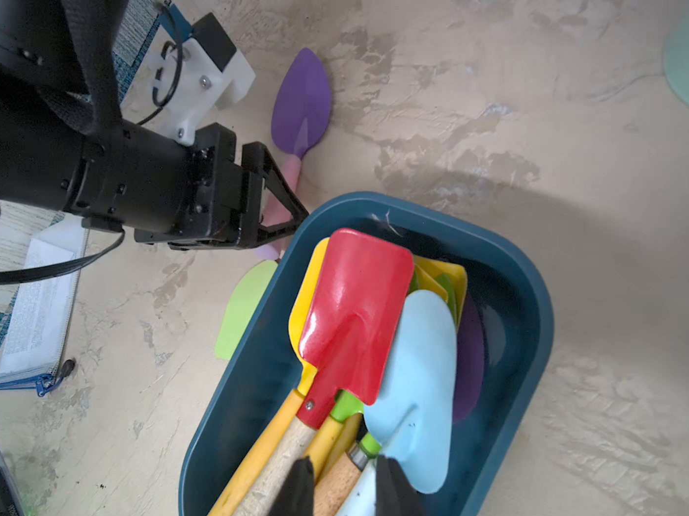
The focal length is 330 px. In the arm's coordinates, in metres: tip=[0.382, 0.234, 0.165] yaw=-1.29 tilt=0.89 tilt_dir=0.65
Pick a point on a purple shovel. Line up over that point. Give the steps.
Purple shovel: at (303, 99)
Spot straight below the gripper: (416, 452)
Offset right in the picture ≈ -0.102 m
Offset up in the picture ≈ 0.309 m
Picture right, in the arm's axes = (cos(yaw), sin(yaw)) = (cos(-1.29), sin(-1.29)) = (0.277, -0.961)
Picture up, in the arm's axes = (-sin(yaw), cos(yaw)) = (0.961, 0.277)
Move = offset right × picture right + offset up × picture up = -0.102 × (0.277, -0.961) + 0.309 × (0.961, 0.277) = (0.269, 0.184) m
Target = tip + move = (0.382, 0.234) + (0.269, 0.184) = (0.651, 0.418) m
Length of the move = √(0.269² + 0.184²) = 0.326 m
Lined up before moving (within 0.02 m)? 0.326 ≥ 0.02, so no
